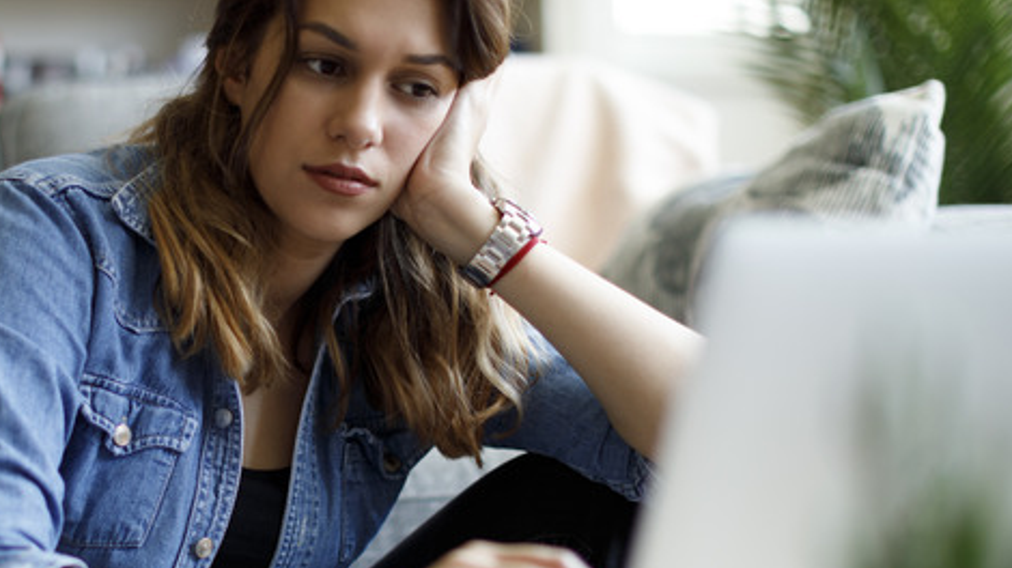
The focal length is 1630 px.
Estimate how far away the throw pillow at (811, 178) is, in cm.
159.9
